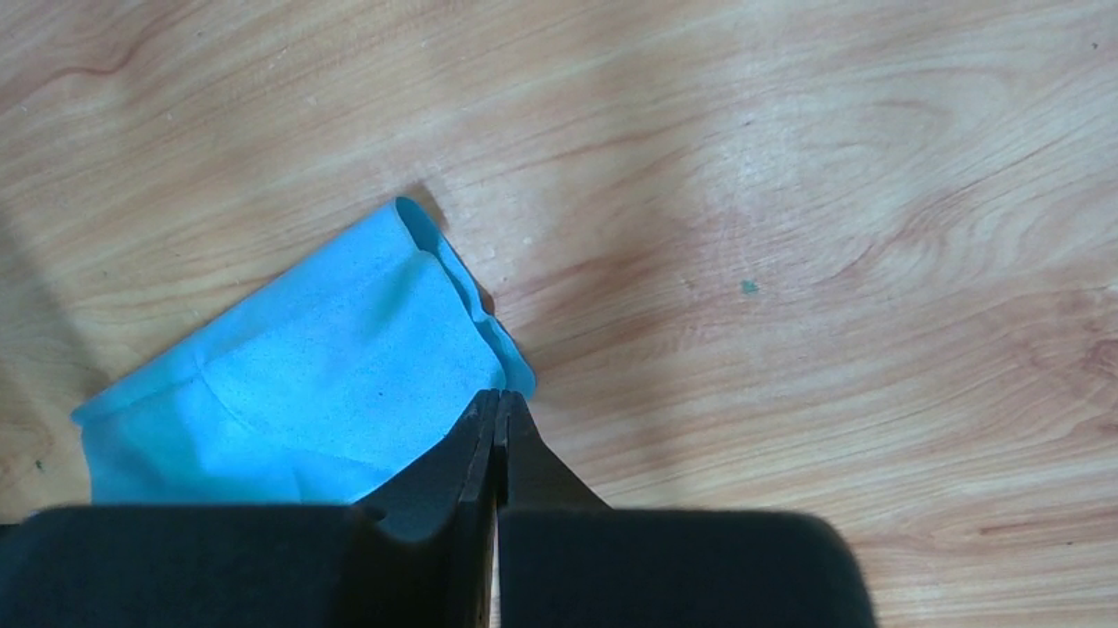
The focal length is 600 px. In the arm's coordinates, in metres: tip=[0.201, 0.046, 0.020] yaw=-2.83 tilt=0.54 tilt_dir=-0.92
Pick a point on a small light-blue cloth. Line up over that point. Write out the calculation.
Small light-blue cloth: at (307, 394)
Where the gripper would land: (507, 393)
Gap right in the image: about -0.056 m
Gap up in the image: about -0.004 m
Image right, in the arm's axes = (cos(yaw), sin(yaw)) = (cos(-2.83), sin(-2.83)) = (-0.952, -0.307)
Image up, in the arm's axes = (-sin(yaw), cos(yaw)) = (0.307, -0.952)
Move = gap right * image right + gap up * image up = -0.056 * (-0.952, -0.307) + (-0.004) * (0.307, -0.952) = (0.052, 0.021) m
Goal = tip + move = (0.201, 0.046) + (0.052, 0.021) = (0.253, 0.067) m
Distance to move = sqrt(0.052^2 + 0.021^2) = 0.056 m
Lined up already (within 0.02 m)? 0.056 >= 0.02, so no
